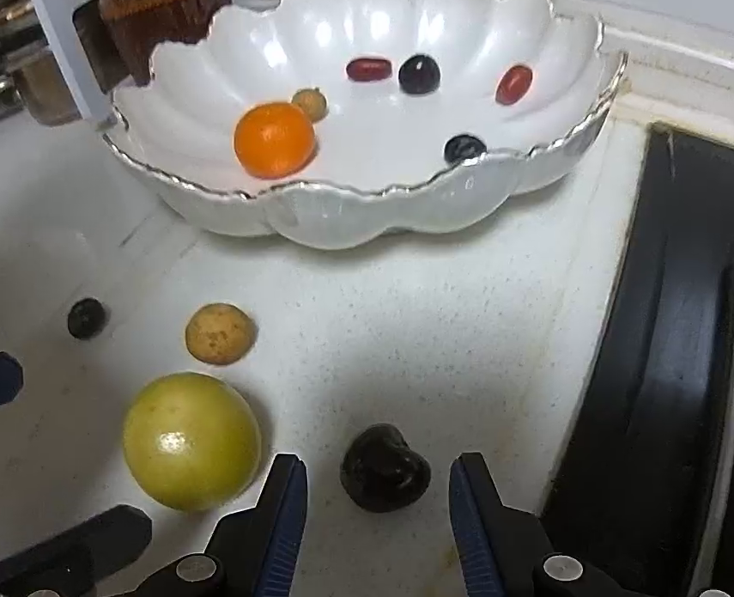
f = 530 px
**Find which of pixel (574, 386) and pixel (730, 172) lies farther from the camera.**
pixel (730, 172)

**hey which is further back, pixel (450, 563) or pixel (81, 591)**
pixel (450, 563)

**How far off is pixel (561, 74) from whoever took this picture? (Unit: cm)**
28.5 centimeters

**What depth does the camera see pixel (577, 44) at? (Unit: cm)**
27.3 centimeters

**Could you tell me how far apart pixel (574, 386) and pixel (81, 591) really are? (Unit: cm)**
17.5 centimeters

